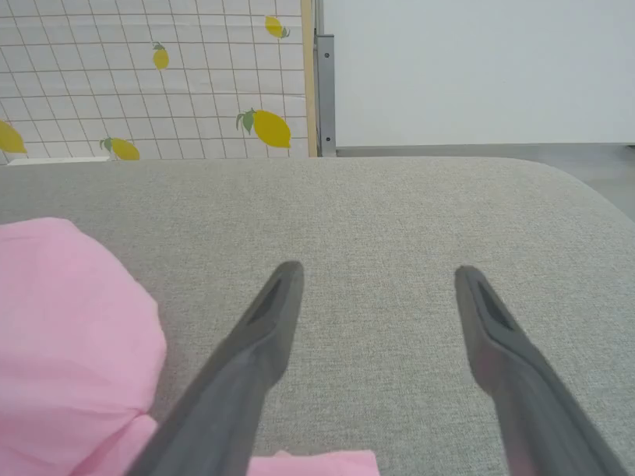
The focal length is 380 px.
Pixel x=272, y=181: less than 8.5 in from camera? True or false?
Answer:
False.
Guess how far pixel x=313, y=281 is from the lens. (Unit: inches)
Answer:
9.9
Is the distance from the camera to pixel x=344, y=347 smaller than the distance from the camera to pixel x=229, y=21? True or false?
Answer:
True.
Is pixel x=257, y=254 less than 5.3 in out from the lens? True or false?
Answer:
False.
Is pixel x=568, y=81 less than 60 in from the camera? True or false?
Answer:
True.
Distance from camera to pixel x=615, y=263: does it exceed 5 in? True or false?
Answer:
True.
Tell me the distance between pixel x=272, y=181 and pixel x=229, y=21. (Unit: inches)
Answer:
22.1
